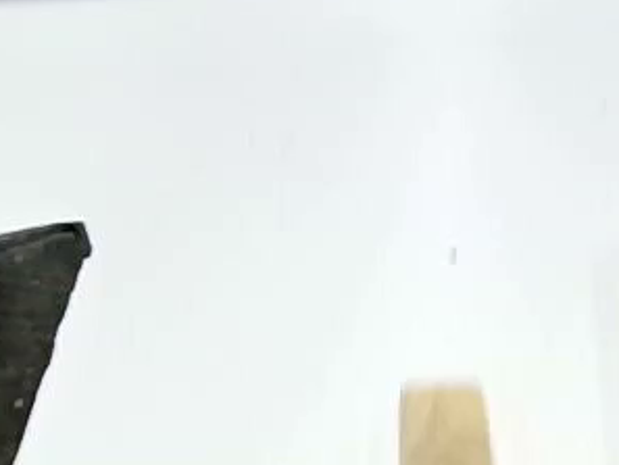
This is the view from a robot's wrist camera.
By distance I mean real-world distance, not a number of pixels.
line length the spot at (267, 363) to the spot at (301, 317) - 2 centimetres
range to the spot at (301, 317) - 21 centimetres
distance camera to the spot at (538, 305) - 19 centimetres
